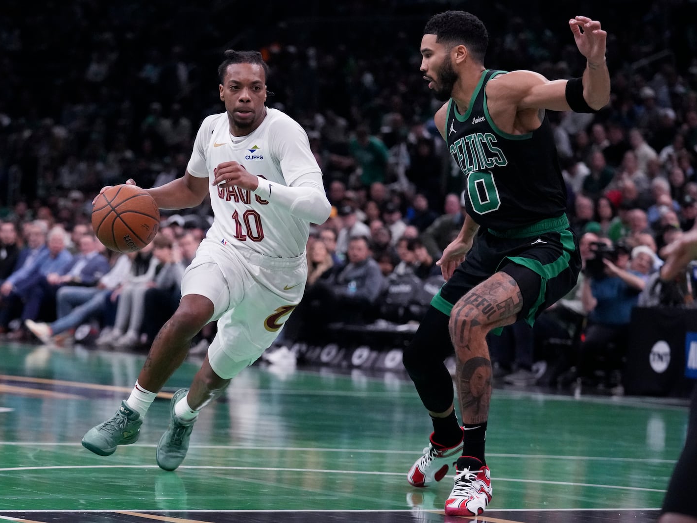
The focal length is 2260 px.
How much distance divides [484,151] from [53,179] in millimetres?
36062

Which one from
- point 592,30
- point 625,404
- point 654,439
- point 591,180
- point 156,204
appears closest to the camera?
point 592,30

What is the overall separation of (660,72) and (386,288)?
769cm

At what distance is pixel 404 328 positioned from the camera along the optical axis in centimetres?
2691

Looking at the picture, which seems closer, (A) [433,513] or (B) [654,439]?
(A) [433,513]

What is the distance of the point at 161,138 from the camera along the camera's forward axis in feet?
145

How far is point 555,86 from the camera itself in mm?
10409

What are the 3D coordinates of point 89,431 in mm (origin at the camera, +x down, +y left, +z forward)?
(841, 1279, 11175)

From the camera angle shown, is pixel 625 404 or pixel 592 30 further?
pixel 625 404

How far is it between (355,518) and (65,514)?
1.29 meters

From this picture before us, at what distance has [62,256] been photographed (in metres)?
35.1

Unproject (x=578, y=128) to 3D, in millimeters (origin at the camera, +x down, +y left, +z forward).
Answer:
(-1948, -3366, 33073)

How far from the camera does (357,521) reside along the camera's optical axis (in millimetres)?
9639

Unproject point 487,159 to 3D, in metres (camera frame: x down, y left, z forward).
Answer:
(-0.50, -0.68, 11.13)

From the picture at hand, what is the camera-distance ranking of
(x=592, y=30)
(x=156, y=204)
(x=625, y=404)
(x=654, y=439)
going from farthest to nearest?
(x=625, y=404)
(x=654, y=439)
(x=156, y=204)
(x=592, y=30)

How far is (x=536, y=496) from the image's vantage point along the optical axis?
11560mm

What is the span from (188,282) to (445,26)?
1887 mm

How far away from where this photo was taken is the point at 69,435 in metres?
14.6

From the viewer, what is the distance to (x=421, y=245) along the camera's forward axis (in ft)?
93.2

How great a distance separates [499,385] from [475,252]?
13.3m

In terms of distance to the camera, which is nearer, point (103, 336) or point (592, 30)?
point (592, 30)

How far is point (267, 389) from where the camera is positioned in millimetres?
22171

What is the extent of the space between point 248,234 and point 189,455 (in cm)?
175
